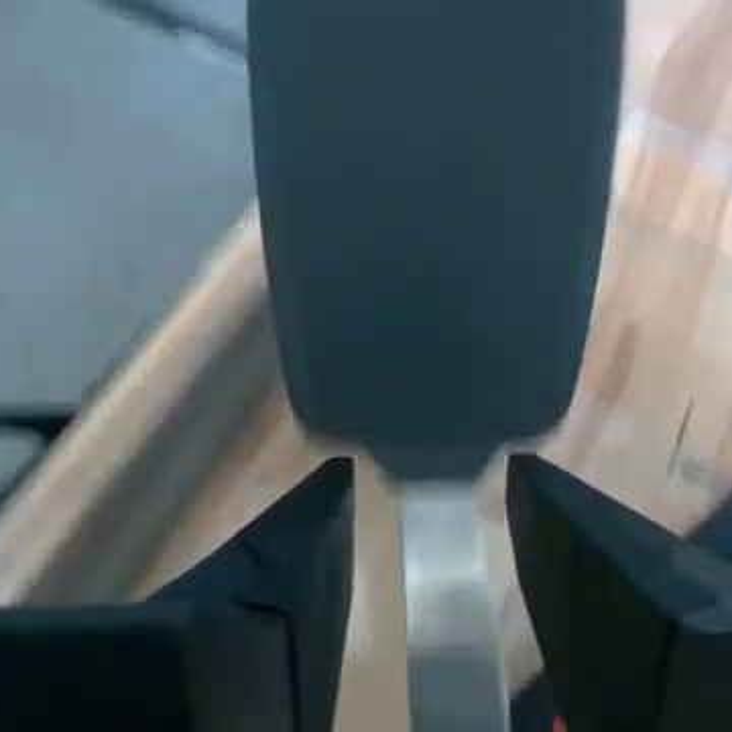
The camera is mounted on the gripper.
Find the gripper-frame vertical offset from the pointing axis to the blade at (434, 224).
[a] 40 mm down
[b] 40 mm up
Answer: b
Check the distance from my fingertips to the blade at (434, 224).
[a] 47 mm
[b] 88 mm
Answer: a
